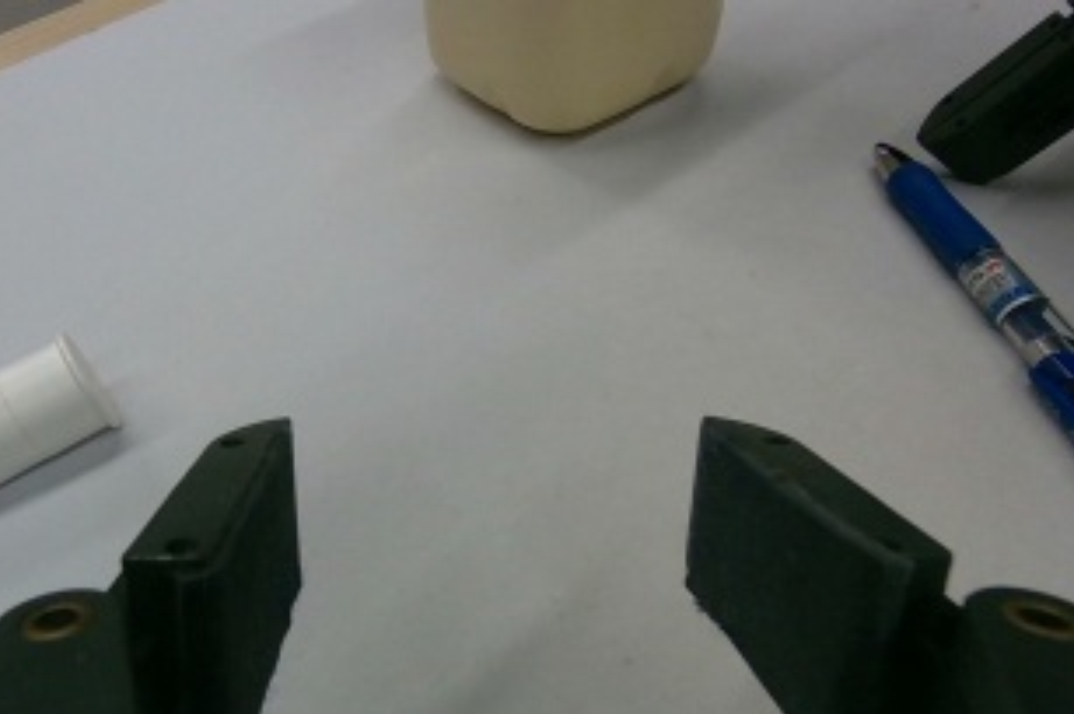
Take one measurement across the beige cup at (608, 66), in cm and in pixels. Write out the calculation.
Actual size ≈ 9.1 cm
Endpoints: (439, 66), (701, 66)
Size in the image = 701 − 439 = 262 px
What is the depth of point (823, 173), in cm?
23.6
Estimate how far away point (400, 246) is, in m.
0.233
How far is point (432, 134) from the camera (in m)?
0.269
